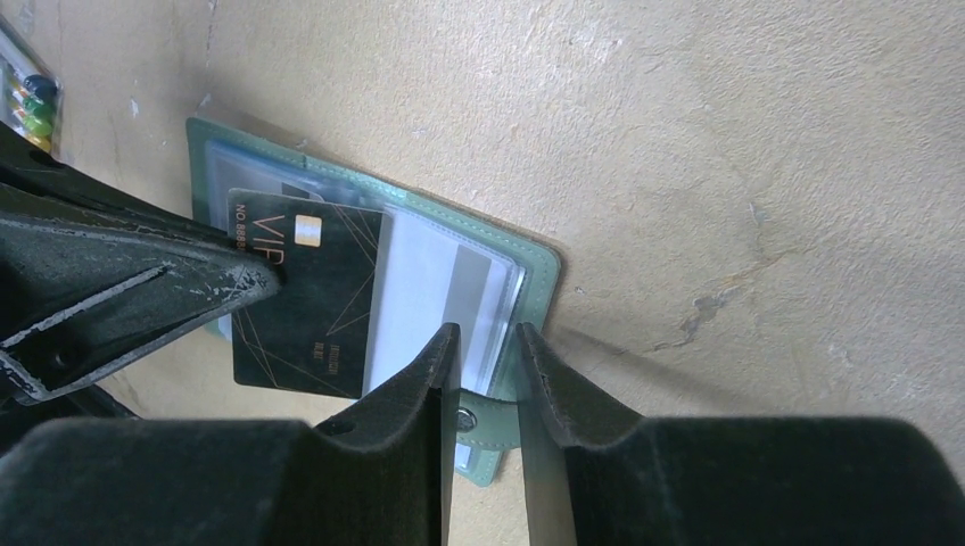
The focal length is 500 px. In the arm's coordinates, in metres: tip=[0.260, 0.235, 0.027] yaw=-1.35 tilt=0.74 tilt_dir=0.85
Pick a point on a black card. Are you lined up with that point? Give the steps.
Black card: at (299, 332)
Going straight down, the gripper lands at: (502, 319)
Gap right in the picture ≈ -0.078 m
Gap up in the picture ≈ -0.015 m
Picture right, in the arm's axes = (cos(yaw), sin(yaw)) = (cos(-1.35), sin(-1.35)) = (0.219, -0.976)
Picture up, in the arm's axes = (-sin(yaw), cos(yaw)) = (0.976, 0.219)
Move = gap right × picture right + gap up × picture up = -0.078 × (0.219, -0.976) + (-0.015) × (0.976, 0.219) = (-0.032, 0.073) m
Goal = tip + move = (0.260, 0.235) + (-0.032, 0.073) = (0.228, 0.308) m
Length of the move = √((-0.032)² + 0.073²) = 0.080 m
Lined up (within 0.02 m)? 0.080 ≥ 0.02, so no
